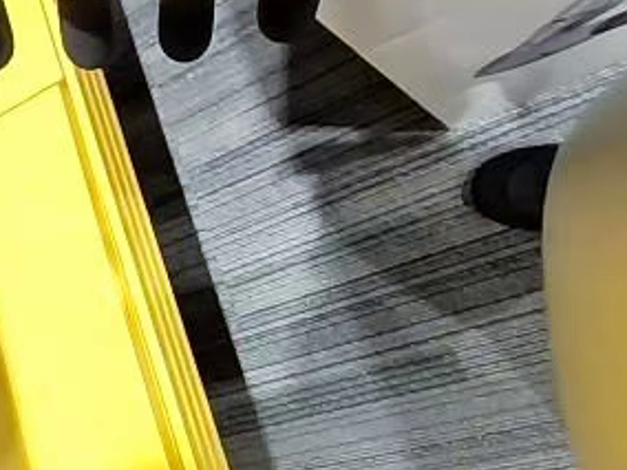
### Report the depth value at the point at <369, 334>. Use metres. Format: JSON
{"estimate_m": 0.650}

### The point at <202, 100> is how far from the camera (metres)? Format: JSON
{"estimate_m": 0.673}

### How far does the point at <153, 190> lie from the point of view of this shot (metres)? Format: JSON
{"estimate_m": 0.704}

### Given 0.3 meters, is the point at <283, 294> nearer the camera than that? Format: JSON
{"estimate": false}

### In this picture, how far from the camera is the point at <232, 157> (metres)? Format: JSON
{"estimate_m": 0.669}

